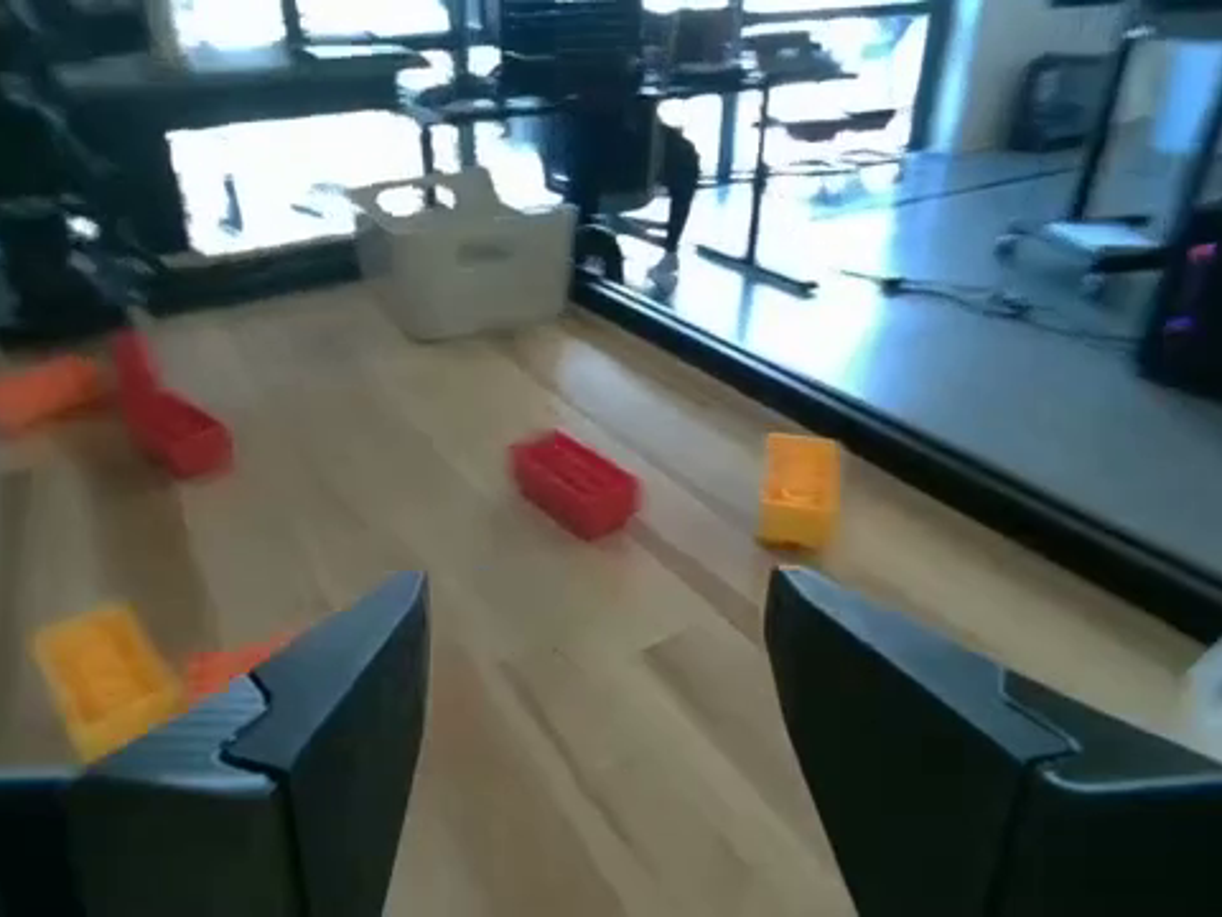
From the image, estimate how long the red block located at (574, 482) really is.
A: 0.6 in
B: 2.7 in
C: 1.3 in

B: 2.7 in

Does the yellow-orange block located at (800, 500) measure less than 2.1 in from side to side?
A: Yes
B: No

A: Yes

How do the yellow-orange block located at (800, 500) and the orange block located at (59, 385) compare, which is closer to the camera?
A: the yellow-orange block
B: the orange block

A: the yellow-orange block

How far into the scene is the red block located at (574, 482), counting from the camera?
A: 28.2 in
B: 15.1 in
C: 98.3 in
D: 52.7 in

B: 15.1 in

